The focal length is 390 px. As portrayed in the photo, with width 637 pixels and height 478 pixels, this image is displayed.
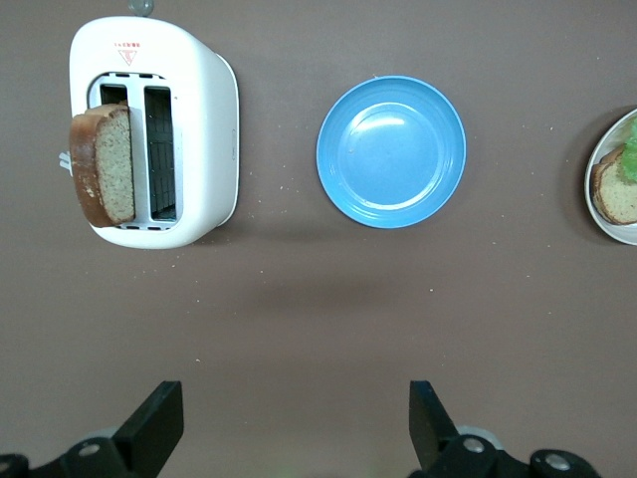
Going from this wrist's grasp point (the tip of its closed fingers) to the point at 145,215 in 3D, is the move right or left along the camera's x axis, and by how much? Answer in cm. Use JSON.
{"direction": "left", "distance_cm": 16.8}

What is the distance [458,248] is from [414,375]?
0.217 meters

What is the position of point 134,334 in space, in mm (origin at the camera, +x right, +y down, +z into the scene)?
(-289, 140, 594)

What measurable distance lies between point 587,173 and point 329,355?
45.0cm

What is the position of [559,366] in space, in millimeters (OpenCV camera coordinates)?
(383, 199, 615)

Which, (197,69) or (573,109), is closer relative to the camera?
(197,69)

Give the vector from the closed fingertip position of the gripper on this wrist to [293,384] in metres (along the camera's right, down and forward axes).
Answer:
(-0.036, 0.165, 0.453)

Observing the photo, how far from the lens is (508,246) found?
56.6cm

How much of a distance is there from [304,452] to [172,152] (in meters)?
0.522

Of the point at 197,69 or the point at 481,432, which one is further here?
the point at 481,432

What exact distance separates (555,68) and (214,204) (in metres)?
0.477

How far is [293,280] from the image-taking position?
0.575m

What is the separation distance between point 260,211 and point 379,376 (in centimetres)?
32.2

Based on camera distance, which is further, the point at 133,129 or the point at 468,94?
the point at 468,94

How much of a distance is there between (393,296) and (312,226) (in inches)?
6.41

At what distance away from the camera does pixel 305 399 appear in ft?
2.048

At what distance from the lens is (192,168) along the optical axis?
37.7 cm

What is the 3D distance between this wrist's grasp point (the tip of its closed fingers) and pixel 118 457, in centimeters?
7.7

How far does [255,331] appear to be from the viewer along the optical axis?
594 mm

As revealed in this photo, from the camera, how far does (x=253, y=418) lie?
63.3 cm

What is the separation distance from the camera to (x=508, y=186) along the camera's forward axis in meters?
0.545

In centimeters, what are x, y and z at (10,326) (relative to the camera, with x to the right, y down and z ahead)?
(-47.9, 12.7, 58.8)

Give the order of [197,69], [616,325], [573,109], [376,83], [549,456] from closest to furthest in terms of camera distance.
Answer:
[549,456]
[197,69]
[376,83]
[573,109]
[616,325]

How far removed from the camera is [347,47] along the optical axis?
1.637ft

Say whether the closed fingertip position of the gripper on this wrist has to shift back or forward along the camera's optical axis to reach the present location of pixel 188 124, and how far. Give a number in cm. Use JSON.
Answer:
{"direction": "forward", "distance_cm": 20.2}

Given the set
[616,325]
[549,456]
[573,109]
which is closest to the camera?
[549,456]

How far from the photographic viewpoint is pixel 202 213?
397 mm
